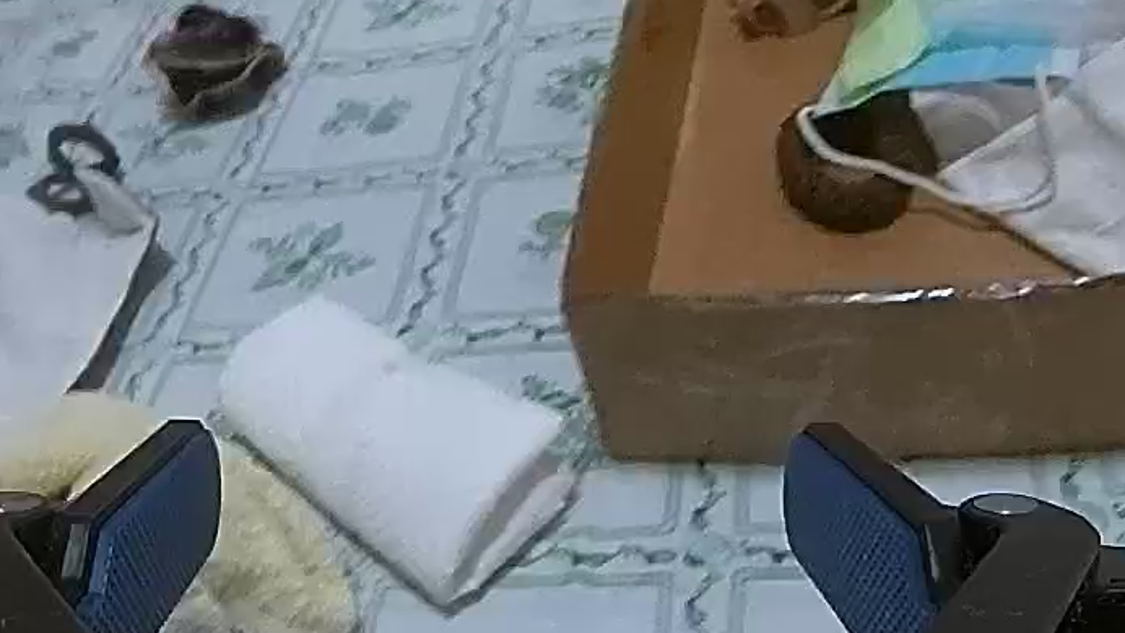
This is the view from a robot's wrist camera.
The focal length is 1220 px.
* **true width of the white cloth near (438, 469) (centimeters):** 5.4
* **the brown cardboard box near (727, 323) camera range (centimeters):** 29.6
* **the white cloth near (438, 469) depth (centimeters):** 32.1
